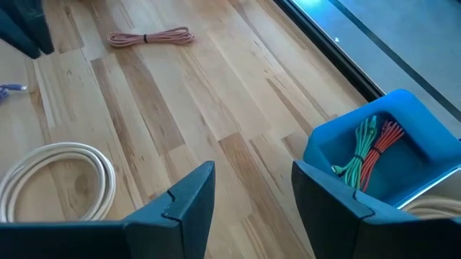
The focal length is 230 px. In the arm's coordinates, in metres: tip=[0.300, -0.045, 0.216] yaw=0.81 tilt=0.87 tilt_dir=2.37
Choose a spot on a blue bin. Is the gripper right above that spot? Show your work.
Blue bin: at (418, 161)
Where the gripper would land: (240, 228)
Error right in the image ≈ 0.281 m
Error up in the image ≈ 0.099 m
Image right, in the arm's axes = (cos(yaw), sin(yaw)) = (cos(0.81), sin(0.81)) = (0.689, 0.724)
Image up, in the arm's axes = (-sin(yaw), cos(yaw)) = (-0.724, 0.689)
Move = error right × image right + error up × image up = 0.281 × (0.689, 0.724) + 0.099 × (-0.724, 0.689) = (0.122, 0.272) m
Target = tip + move = (0.300, -0.045) + (0.122, 0.272) = (0.422, 0.227) m
Distance to move = √(0.122² + 0.272²) = 0.298 m
Lined up (within 0.02 m)? 0.298 ≥ 0.02, so no
